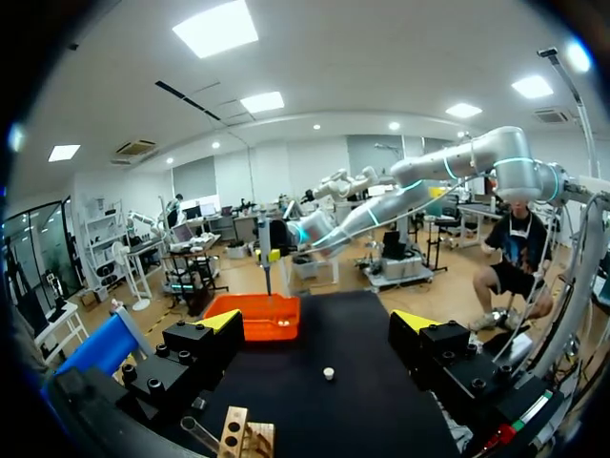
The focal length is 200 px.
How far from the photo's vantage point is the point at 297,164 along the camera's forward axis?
197.62 inches

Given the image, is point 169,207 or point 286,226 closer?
point 286,226

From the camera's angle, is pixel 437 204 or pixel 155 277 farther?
pixel 155 277

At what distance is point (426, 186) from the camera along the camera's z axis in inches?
24.53

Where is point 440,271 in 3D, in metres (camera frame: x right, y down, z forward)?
(1.686, 0.439, 2.316)

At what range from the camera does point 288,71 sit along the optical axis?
175.0cm

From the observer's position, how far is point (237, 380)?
38.3 centimetres

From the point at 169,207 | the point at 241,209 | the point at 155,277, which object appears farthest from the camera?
the point at 241,209

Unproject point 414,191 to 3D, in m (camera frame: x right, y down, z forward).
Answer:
(0.345, -0.165, 0.633)

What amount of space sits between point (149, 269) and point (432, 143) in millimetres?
8191

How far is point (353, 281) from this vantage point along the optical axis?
2468mm

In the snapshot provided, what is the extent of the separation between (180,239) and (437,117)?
5.122 metres

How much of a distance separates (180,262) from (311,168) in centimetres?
388.1

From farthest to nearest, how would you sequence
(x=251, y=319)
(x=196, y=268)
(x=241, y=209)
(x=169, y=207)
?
(x=241, y=209) → (x=169, y=207) → (x=196, y=268) → (x=251, y=319)

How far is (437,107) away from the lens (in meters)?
2.686

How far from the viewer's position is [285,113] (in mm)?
3161

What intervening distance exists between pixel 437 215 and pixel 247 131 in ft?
12.090

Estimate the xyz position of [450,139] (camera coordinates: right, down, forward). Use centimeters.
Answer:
(430.1, -314.3, 480.5)

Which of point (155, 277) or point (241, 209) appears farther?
point (241, 209)

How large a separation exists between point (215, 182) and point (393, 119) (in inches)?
188.29

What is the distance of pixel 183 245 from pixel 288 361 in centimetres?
182.5

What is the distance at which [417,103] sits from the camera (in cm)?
267.3

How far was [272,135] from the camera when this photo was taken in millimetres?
4232
